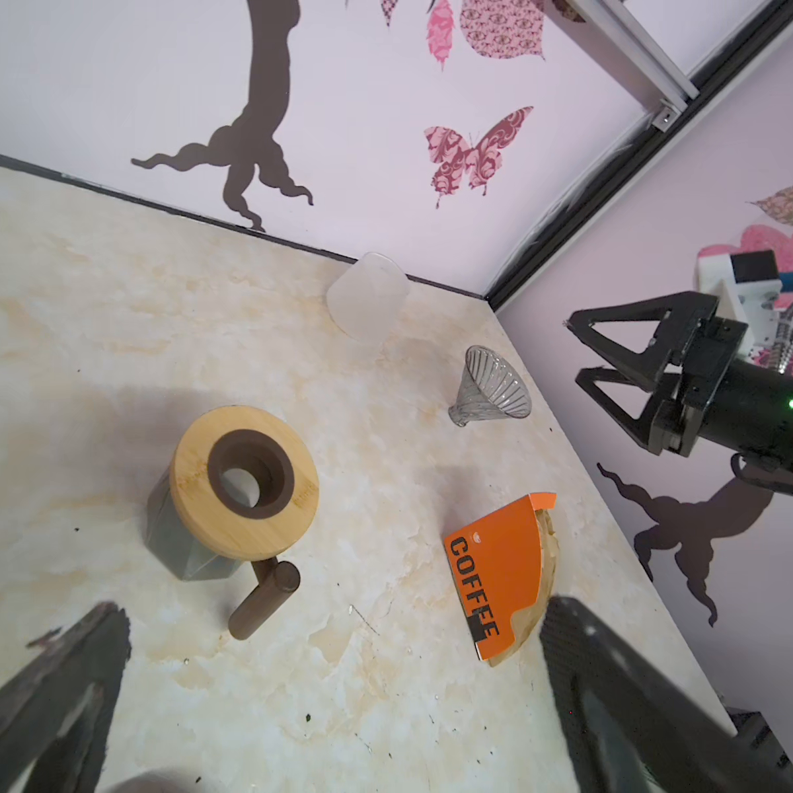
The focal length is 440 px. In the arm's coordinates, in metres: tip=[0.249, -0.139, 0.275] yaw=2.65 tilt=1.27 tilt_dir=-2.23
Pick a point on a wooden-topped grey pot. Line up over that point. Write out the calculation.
Wooden-topped grey pot: at (243, 481)
Where the gripper would land: (118, 764)
Offset right in the image ≈ 0.027 m
Offset up in the image ≈ 0.139 m
Image right, in the arm's axes = (cos(yaw), sin(yaw)) = (cos(2.65), sin(2.65)) = (-0.882, 0.472)
Image up, in the arm's axes = (-sin(yaw), cos(yaw)) = (-0.472, -0.882)
Move = offset right × image right + offset up × image up = 0.027 × (-0.882, 0.472) + 0.139 × (-0.472, -0.882) = (-0.089, -0.110) m
Target = tip + move = (0.249, -0.139) + (-0.089, -0.110) = (0.160, -0.249) m
Distance to move = √((-0.089)² + (-0.110)²) = 0.141 m
Lined up before moving (within 0.02 m)? 0.141 ≥ 0.02, so no
